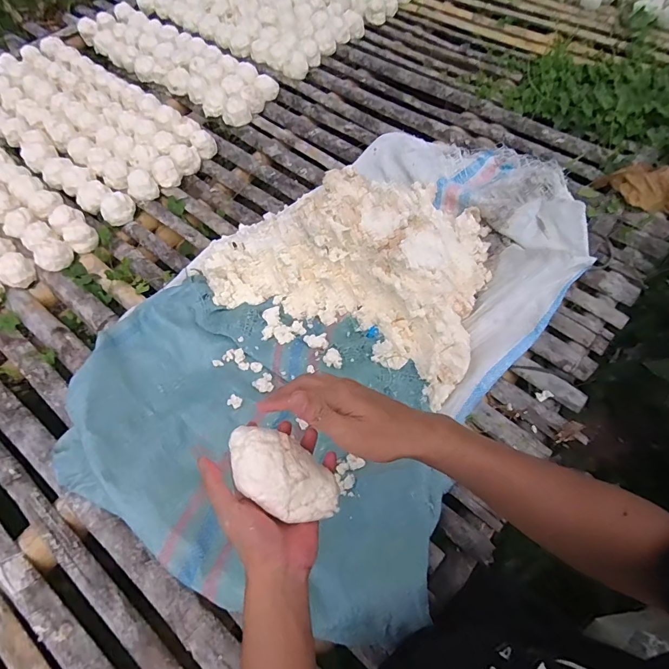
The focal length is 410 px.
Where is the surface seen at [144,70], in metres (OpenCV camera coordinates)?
(-0.546, -0.760, 1.169)

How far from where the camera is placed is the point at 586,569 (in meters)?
0.349

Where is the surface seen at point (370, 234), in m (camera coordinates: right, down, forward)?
(0.066, -0.183, 0.746)

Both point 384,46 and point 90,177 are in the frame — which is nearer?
point 90,177

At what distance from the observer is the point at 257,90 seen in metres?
1.097

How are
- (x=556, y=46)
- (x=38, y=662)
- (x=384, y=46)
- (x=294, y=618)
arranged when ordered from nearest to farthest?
1. (x=294, y=618)
2. (x=38, y=662)
3. (x=556, y=46)
4. (x=384, y=46)

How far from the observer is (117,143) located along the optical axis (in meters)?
1.025

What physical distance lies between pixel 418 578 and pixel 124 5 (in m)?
1.760

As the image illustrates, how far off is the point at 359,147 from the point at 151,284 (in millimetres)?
611

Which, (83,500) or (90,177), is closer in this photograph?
(83,500)

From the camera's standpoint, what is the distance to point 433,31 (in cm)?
123.6

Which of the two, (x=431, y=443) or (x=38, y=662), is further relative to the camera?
(x=38, y=662)

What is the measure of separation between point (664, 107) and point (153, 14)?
4.845 feet

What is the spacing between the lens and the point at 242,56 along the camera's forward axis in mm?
1207

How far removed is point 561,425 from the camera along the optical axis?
674mm

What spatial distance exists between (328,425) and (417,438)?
8.1cm

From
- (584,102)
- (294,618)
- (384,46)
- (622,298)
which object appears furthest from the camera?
(384,46)

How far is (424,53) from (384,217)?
76.9 cm

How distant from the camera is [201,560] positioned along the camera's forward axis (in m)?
0.553

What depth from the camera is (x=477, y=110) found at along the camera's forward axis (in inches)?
41.33

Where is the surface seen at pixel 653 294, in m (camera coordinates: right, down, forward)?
(0.844, -0.107, 1.074)

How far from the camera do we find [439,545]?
622mm

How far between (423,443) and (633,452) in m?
1.076
